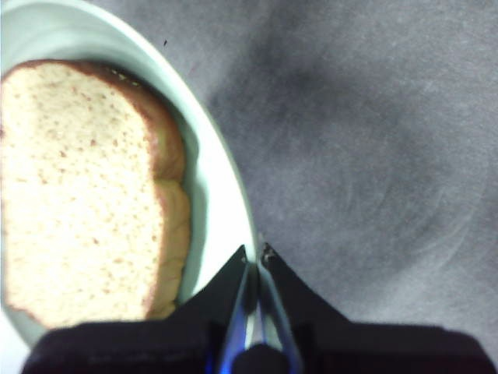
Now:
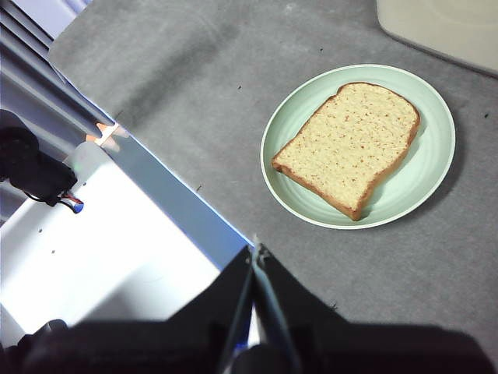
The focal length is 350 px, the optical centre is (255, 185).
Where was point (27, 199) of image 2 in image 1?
out of view
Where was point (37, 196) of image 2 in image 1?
out of view
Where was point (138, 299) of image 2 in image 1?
hidden
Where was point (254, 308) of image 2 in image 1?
on the gripper
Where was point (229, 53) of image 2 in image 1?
out of view
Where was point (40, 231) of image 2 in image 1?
out of view
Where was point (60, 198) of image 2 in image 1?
out of view
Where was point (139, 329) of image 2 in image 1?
on the gripper
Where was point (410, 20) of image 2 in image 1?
out of view
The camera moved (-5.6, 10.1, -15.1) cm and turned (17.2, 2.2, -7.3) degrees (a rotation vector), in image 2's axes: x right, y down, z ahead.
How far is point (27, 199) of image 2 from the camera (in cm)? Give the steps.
Same point in image 1: out of view, so can't triangulate
Estimated depth: about 55.1 cm
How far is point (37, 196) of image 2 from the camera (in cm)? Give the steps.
Same point in image 1: out of view, so can't triangulate
Estimated depth: about 49.5 cm
